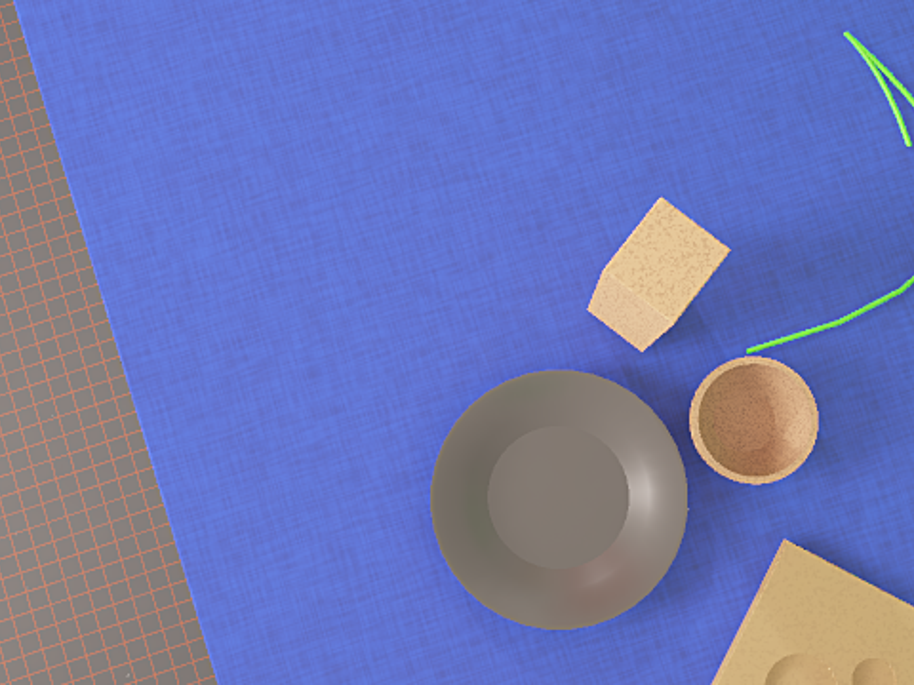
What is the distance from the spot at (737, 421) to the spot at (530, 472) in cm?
14.2 centimeters.

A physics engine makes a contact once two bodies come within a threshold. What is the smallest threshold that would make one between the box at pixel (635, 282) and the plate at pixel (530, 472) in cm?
2.9 centimeters.

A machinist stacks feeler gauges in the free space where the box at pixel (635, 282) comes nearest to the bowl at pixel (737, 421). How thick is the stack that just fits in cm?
4.2 centimeters.

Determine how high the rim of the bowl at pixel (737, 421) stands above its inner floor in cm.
3.3 centimeters.

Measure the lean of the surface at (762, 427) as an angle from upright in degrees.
89 degrees.

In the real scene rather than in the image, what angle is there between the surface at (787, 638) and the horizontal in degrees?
0 degrees.

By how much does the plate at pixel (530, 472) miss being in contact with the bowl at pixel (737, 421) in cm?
1.1 centimeters.

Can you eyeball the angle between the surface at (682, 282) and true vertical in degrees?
90 degrees.

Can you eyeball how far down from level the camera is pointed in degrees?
83 degrees.

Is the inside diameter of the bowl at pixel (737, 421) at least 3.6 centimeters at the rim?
Yes.

